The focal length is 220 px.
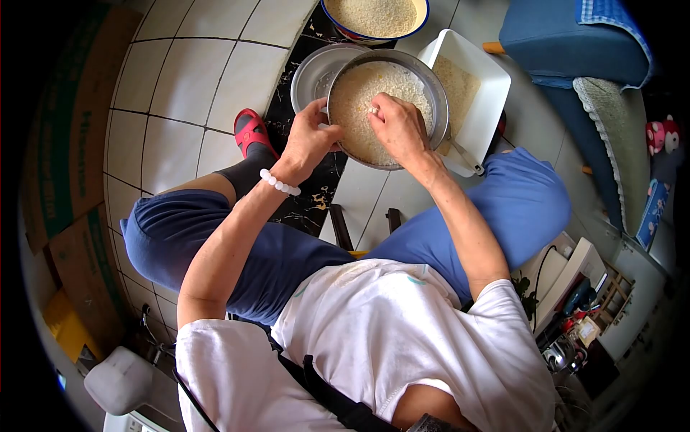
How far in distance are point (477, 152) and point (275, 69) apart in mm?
609

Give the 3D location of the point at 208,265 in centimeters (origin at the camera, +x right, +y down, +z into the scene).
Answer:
(-17.0, 5.6, 20.8)

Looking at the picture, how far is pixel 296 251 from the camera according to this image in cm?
38.2

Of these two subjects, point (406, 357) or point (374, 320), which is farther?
point (374, 320)

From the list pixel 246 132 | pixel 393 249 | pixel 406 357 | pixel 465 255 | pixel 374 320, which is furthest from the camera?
pixel 246 132

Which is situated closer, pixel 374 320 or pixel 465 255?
pixel 374 320

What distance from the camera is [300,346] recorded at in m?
0.262

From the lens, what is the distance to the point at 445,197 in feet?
0.918

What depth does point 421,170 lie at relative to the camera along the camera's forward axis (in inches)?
10.94

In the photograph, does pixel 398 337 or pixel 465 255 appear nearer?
pixel 398 337

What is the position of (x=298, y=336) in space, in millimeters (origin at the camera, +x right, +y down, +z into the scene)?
(-82, 171, 274)

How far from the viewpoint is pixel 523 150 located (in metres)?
0.371

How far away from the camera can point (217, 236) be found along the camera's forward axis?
0.224 meters

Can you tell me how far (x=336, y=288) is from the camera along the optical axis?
0.314 metres

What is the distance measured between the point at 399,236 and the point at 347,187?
0.273 metres

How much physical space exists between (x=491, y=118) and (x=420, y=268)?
42.4 cm

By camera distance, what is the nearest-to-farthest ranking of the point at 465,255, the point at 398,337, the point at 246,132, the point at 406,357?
the point at 406,357 → the point at 398,337 → the point at 465,255 → the point at 246,132

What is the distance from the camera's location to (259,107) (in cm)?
54.6

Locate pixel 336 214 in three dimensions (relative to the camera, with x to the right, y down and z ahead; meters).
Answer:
(-0.056, -0.007, 0.633)

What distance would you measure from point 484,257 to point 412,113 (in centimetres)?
22.7

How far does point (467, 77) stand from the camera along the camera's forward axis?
494mm

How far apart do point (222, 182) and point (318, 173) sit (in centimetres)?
31.3

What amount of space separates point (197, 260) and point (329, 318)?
0.611 ft
